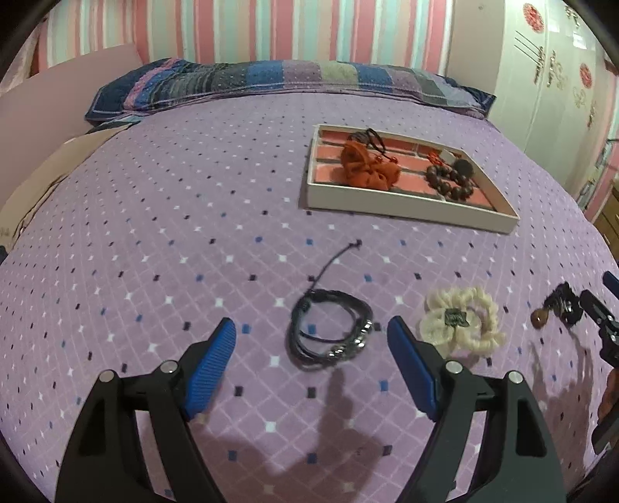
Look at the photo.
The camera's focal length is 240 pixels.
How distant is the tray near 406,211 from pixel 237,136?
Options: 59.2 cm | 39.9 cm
39.9 cm
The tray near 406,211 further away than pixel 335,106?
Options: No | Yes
No
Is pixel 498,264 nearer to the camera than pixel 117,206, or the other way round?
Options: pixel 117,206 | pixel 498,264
pixel 498,264
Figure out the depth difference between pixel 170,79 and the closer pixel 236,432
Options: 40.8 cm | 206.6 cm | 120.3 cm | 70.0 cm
70.0 cm
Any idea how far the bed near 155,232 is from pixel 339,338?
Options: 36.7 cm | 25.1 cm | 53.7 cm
25.1 cm
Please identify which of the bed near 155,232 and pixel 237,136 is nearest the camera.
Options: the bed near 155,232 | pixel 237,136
the bed near 155,232
